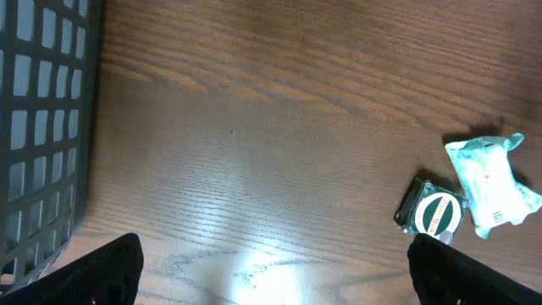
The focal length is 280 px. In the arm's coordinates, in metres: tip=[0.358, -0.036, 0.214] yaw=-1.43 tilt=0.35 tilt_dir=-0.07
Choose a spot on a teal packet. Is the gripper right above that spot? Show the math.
Teal packet: at (503, 199)
Where the gripper would land: (257, 160)
Offset right in the picture ~ 0.277 m
Offset up in the picture ~ -0.041 m
Picture right, in the arm's axes = (cos(yaw), sin(yaw)) = (cos(-1.43), sin(-1.43)) = (0.140, -0.990)
Picture up, in the arm's axes = (-sin(yaw), cos(yaw)) = (0.990, 0.140)
Move = offset right * picture right + offset up * picture up = 0.277 * (0.140, -0.990) + (-0.041) * (0.990, 0.140) = (-0.002, -0.280) m
New position = tip + move = (0.358, -0.036) + (-0.002, -0.280) = (0.356, -0.316) m
Distance to move = sqrt((-0.002)**2 + (-0.280)**2) = 0.280 m
Lined up (within 0.02 m)? 0.280 >= 0.02, so no
